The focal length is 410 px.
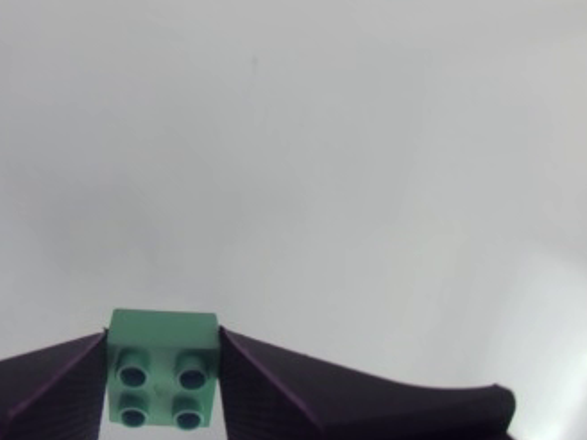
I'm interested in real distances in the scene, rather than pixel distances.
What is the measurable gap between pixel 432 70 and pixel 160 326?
15.2cm

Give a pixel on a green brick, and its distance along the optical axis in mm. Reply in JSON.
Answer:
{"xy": [163, 369], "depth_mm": 94}

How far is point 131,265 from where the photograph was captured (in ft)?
0.502

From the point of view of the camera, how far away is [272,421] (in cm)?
6.2

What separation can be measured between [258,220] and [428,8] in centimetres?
12.5

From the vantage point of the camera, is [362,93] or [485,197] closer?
[362,93]

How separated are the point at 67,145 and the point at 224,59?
7.0 cm

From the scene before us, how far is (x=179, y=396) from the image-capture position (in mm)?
96

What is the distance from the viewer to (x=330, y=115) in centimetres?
16.0

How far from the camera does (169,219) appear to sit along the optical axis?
153 mm

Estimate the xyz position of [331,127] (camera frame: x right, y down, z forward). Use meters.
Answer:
(0.017, -0.036, 0.161)

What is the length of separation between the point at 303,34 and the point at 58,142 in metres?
0.106

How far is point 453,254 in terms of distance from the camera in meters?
0.188

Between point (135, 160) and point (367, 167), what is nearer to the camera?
point (135, 160)

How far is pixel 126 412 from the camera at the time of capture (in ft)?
0.301

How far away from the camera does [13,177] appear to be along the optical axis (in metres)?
0.134

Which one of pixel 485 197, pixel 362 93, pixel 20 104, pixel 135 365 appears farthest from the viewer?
pixel 485 197

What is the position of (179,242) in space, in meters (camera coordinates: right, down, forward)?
(-0.045, 0.009, 0.156)
